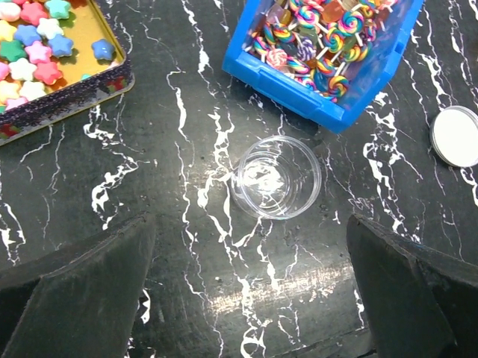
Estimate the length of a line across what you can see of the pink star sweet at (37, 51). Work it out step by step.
Physical size ≈ 2.3 cm
Endpoints: (27, 53), (51, 50)
Size in the image = √((51 - 27)² + (53 - 50)²) = 24 px
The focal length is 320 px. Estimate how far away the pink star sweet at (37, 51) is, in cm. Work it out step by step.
Depth = focal length × physical size / size in the image = 320 × 2.3 / 24 = 30.7 cm
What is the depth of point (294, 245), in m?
0.371
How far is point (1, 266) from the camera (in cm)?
30.6
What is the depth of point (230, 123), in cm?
37.7
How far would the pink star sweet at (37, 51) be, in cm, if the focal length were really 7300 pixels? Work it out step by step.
Depth = focal length × physical size / size in the image = 7300 × 2.3 / 24 = 699.6 cm
